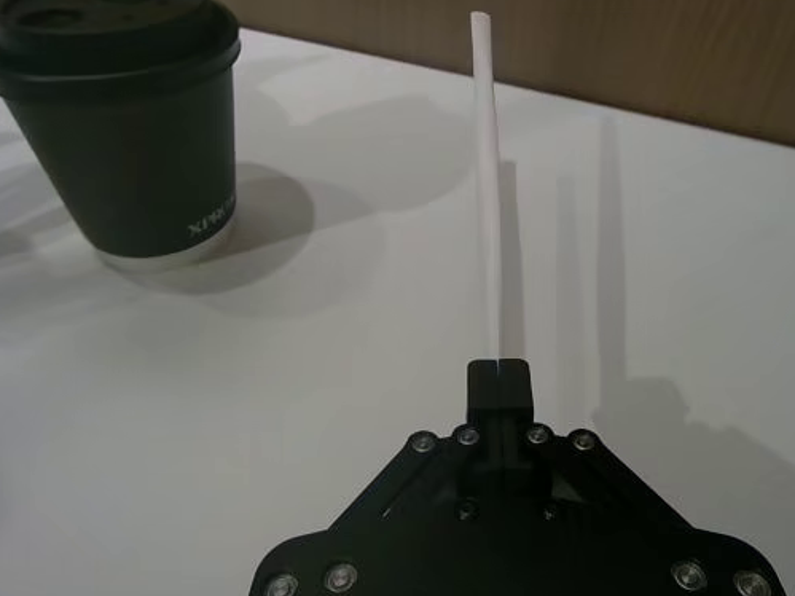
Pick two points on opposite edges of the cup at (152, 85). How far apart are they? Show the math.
True size ≈ 8.7 cm
Edge pixels: (39, 162), (238, 27)
Size in pixels = sqrt((238 - 39)^2 + (162 - 27)^2) = 240 px
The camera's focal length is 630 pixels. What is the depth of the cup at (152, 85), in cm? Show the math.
Depth = focal length * true size / size in pixels = 630 * 8.7 / 240 = 22.8 cm
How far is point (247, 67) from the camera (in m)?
0.420
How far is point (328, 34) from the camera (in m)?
0.450
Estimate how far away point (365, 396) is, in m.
0.230
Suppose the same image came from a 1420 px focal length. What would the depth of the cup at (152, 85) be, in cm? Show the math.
Depth = focal length * true size / size in pixels = 1420 * 8.7 / 240 = 51.5 cm
